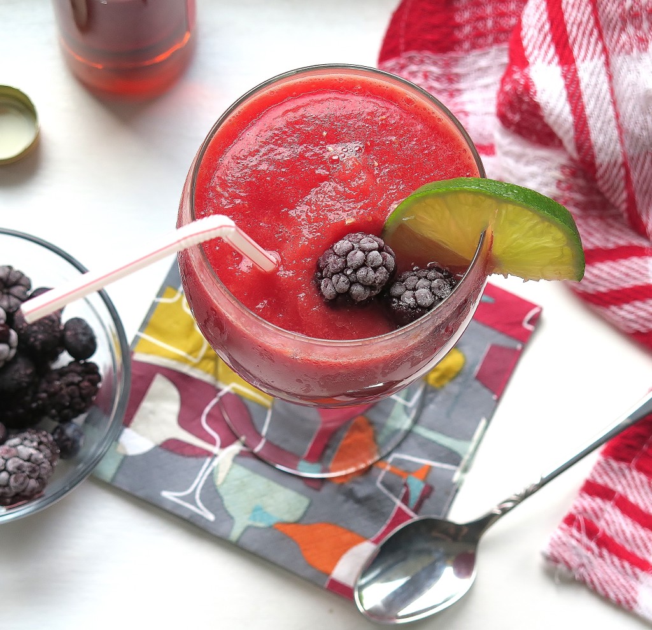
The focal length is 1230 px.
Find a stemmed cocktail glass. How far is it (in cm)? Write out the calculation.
Location: (325, 365)
Edges: (302, 69), (337, 473)
Span in pixels = sqrt((337 - 302)**2 + (473 - 69)**2) = 406 px
Actual span ~ 12.6 cm
Depth = focal length * actual span / span in pixels = 1230 * 12.6 / 406 = 38.2 cm
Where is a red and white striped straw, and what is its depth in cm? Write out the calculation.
Location: (149, 257)
Edges: (20, 308), (245, 234)
Span in pixels = sqrt((245 - 20)**2 + (308 - 234)**2) = 237 px
Actual span ~ 6.5 cm
Depth = focal length * actual span / span in pixels = 1230 * 6.5 / 237 = 33.7 cm
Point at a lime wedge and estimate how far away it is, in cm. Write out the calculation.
Location: (479, 210)
Edges: (390, 214), (580, 244)
Span in pixels = sqrt((580 - 390)**2 + (244 - 214)**2) = 192 px
Actual span ~ 5.6 cm
Depth = focal length * actual span / span in pixels = 1230 * 5.6 / 192 = 35.9 cm
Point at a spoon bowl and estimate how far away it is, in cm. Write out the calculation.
Location: (418, 570)
Edges: (360, 609), (477, 527)
Span in pixels = sqrt((477 - 360)**2 + (609 - 527)**2) = 143 px
Actual span ~ 5.3 cm
Depth = focal length * actual span / span in pixels = 1230 * 5.3 / 143 = 45.6 cm
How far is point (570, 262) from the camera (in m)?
0.364
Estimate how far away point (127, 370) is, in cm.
46.0
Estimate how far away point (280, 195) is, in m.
0.374
